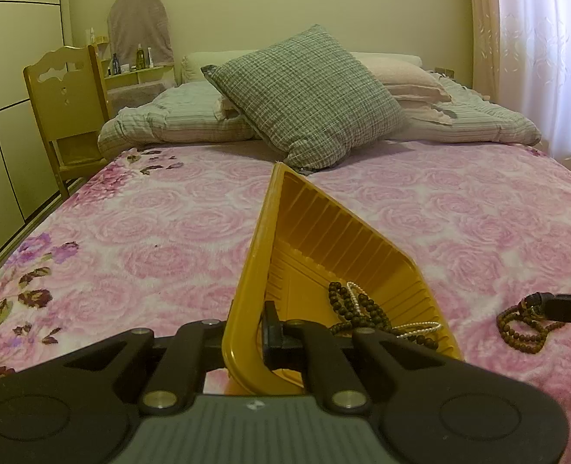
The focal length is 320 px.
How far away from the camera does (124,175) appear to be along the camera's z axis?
2.369 feet

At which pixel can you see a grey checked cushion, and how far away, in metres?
(307, 98), 0.713 metres

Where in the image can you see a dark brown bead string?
[354,314]

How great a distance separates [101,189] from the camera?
647 millimetres

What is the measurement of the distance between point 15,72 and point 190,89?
106.4cm

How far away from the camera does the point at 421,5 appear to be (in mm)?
1666

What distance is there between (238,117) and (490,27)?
6.357 feet

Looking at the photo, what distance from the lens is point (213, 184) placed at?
65.8cm

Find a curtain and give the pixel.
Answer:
(553, 54)

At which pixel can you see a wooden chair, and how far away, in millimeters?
(69,106), 1034 millimeters

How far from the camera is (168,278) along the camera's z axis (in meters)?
0.391

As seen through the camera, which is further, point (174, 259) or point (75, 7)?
point (75, 7)

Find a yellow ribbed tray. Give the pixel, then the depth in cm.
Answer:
(307, 232), 34.6 cm

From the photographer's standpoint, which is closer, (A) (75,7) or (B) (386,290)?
(B) (386,290)

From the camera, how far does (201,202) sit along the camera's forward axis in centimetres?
58.1

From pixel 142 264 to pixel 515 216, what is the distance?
0.694 m

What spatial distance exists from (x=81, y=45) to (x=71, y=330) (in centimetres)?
223.1

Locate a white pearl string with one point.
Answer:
(415,328)

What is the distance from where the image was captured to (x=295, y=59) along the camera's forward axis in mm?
736

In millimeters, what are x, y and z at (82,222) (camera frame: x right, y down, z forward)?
(-377, -17, 518)

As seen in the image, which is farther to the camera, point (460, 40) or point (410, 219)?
point (460, 40)

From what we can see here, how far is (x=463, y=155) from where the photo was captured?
2.798 ft

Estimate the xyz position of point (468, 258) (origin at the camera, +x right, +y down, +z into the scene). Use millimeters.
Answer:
(278, 40, 431)
